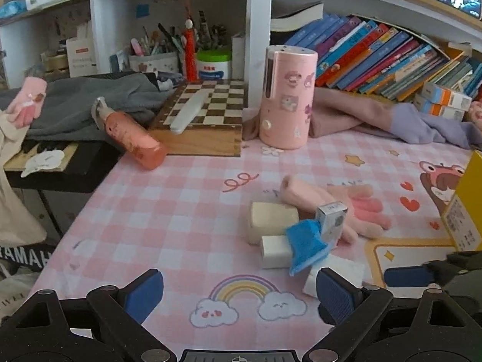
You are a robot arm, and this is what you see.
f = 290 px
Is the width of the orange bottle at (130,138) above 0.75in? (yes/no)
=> Yes.
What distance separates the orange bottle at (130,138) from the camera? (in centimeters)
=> 38.5cm.
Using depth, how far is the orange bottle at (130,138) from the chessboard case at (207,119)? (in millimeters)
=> 124mm.
